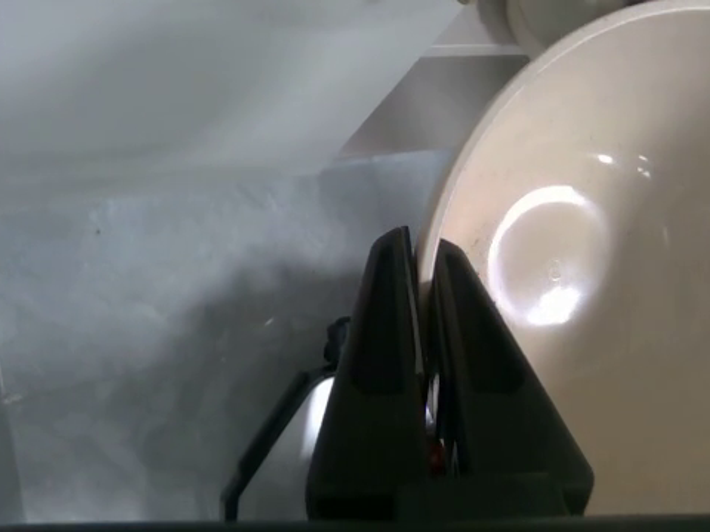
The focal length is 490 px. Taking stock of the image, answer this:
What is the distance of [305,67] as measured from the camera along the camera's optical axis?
307mm

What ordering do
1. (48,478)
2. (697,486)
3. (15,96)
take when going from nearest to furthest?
(697,486) < (15,96) < (48,478)

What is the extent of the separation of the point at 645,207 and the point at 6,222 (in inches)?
28.18

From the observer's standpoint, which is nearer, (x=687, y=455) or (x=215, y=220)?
(x=687, y=455)

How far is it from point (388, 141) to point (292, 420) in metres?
0.372

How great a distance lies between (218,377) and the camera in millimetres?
715

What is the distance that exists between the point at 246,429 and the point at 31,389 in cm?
28.6

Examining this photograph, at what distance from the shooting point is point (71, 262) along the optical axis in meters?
0.650

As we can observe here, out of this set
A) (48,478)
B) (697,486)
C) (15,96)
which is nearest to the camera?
(697,486)

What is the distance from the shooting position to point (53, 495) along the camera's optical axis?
0.659 m

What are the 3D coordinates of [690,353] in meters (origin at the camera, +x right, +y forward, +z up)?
(0.114, 0.156, -0.030)

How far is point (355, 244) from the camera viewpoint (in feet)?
2.505

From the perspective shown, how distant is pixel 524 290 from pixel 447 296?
0.081 meters

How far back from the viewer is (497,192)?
0.485 ft

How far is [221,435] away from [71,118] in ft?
1.749

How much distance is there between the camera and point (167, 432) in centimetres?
69.8

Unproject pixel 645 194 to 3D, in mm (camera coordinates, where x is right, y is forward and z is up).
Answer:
(98, 156, 24)

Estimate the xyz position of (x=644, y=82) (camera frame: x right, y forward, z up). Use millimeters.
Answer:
(80, 128, 51)

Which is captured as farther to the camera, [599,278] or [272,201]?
[272,201]

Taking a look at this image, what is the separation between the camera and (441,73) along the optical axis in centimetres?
66.3

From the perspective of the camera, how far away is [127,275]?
671mm

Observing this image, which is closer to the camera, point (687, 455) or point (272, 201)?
point (687, 455)

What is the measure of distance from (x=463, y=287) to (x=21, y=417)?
74.0cm
